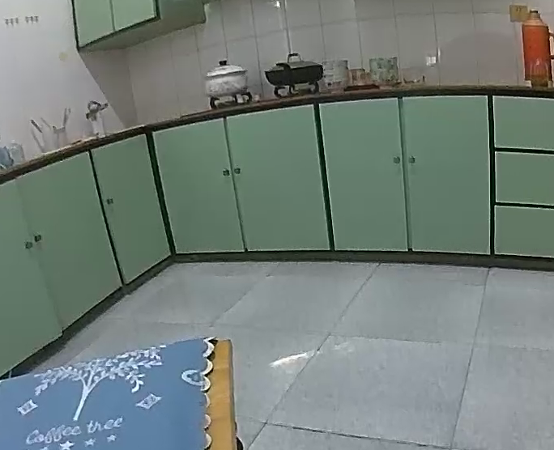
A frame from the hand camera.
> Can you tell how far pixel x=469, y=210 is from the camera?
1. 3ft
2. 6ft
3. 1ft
2
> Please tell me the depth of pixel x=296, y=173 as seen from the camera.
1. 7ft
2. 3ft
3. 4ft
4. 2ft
1
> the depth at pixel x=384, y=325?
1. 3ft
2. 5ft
2
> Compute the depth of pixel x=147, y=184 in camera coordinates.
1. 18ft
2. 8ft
2
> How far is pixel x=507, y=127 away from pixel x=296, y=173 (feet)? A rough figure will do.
3ft
